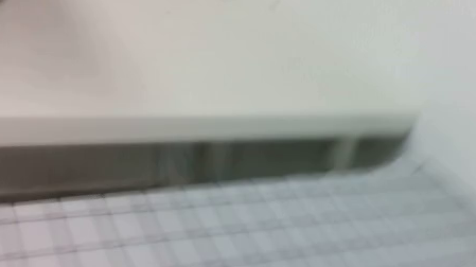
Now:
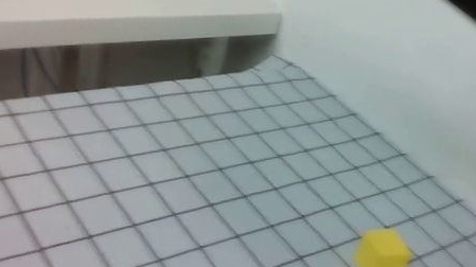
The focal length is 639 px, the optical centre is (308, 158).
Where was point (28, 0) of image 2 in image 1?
[173, 96]
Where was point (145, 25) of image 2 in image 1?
[283, 122]
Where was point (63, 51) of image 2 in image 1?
[201, 145]
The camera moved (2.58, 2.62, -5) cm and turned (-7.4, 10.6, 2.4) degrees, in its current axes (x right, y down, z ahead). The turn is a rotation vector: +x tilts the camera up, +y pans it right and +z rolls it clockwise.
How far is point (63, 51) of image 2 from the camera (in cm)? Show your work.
In image 1: (201, 145)
Lens distortion: small
Without the rotation = (201, 145) rotated by (7.4, -10.6, -2.4) degrees = (70, 66)
Parallax in y = 66 - 51 = 15 px
Pixels from centre = 66 - 158 = -92 px
Depth = (focal length * move down - pixels from centre * move ahead) / parallax = (639 * 2.62 - (-92) * (-5)) / 15 = (1674.18 - 460) / 15 = 1214.18 / 15 = 80.9 cm
